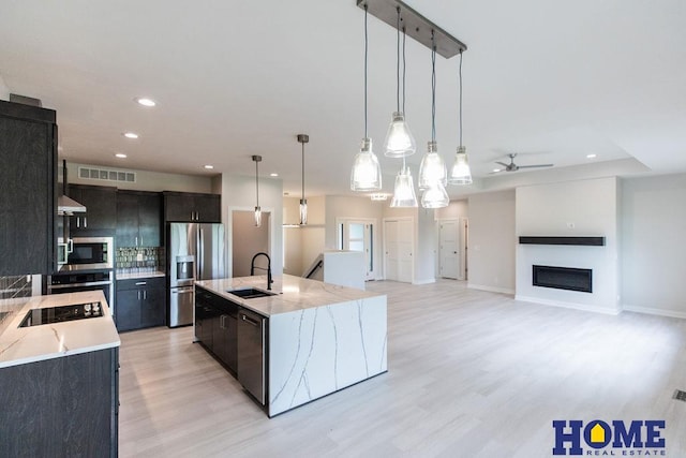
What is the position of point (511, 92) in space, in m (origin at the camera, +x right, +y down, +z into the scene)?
(1.34, -1.08, 2.67)

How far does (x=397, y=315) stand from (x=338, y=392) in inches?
117

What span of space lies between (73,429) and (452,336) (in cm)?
421

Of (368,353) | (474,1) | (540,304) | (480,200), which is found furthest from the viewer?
(480,200)

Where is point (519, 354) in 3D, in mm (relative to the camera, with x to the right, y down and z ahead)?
(2129, 1515, 4043)

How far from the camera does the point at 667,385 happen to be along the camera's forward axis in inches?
126

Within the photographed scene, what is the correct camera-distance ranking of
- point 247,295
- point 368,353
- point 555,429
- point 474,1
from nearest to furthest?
point 474,1, point 555,429, point 368,353, point 247,295

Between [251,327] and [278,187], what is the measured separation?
422 centimetres

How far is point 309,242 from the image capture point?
31.9ft

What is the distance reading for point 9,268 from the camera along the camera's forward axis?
1.80 metres

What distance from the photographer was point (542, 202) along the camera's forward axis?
268 inches

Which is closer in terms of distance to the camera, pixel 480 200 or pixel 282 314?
pixel 282 314

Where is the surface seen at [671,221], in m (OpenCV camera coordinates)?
(5.69, -0.13, 5.80)

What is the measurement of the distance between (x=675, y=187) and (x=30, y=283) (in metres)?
9.21

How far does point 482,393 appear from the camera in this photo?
3080 millimetres

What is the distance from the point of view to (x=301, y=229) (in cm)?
1009

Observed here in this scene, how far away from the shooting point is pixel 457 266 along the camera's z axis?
10.6m

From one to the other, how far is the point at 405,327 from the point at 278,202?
3.45 metres

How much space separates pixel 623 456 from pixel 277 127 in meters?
3.90

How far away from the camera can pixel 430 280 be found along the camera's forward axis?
9.78 m

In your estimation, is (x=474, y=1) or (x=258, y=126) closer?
(x=474, y=1)

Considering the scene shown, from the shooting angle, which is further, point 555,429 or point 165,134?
point 165,134

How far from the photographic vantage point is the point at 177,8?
1.64 metres
